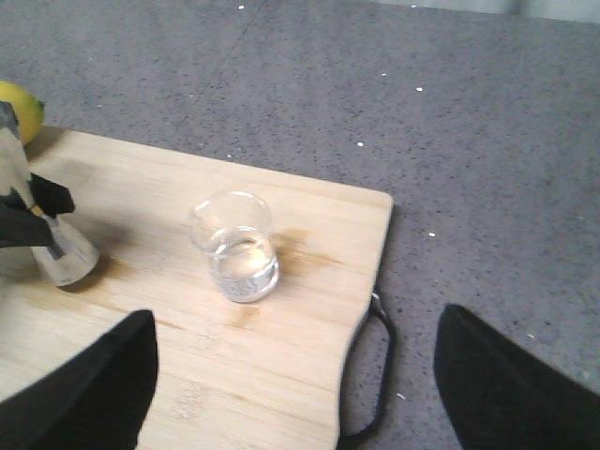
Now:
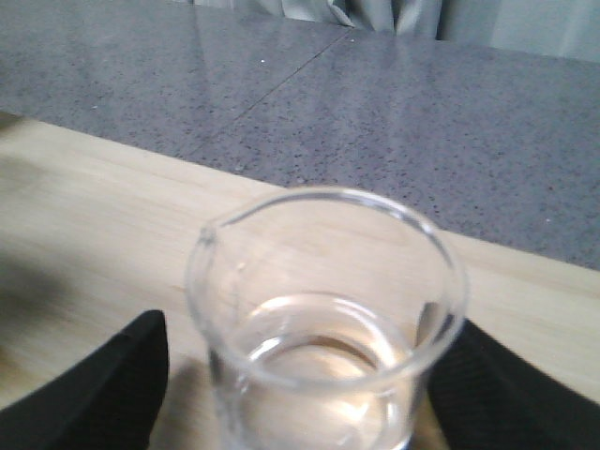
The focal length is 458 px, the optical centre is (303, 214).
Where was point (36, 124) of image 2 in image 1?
[74, 133]
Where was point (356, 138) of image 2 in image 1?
[272, 110]
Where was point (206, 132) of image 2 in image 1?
[177, 118]
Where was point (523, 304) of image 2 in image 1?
[337, 210]
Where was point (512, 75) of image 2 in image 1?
[384, 34]
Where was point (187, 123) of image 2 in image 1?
[162, 112]
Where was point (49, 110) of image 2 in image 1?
[70, 113]
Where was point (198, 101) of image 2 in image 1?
[166, 91]
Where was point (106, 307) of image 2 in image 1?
[153, 237]
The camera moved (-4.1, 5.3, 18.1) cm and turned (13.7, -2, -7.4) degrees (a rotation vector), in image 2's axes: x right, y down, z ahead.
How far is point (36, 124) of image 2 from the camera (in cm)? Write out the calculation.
In image 1: (74, 133)
Lens distortion: small
Corrected for the turn = (74, 133) rotated by (-13.7, 2, 7.4) degrees = (103, 217)
Parallax in y = 217 − 124 = 93 px
Pixels from centre = 217 − 214 = 3 px
Depth = (focal length × move down − pixels from centre × move ahead) ÷ parallax = (458 × 5.3 − 3 × 18.1) ÷ 93 = (2427.4 − 54.3) ÷ 93 = 2373.1 ÷ 93 = 25.5 cm
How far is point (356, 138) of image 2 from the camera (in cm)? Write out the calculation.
In image 1: (272, 110)
Lens distortion: small
Corrected for the turn = (272, 110) rotated by (-13.7, 2, 7.4) degrees = (295, 219)
Parallax in y = 219 − 138 = 81 px
Pixels from centre = 219 − 214 = 5 px
Depth = (focal length × move down − pixels from centre × move ahead) ÷ parallax = (458 × 5.3 − 5 × 18.1) ÷ 81 = (2427.4 − 90.5) ÷ 81 = 2336.9 ÷ 81 = 28.9 cm
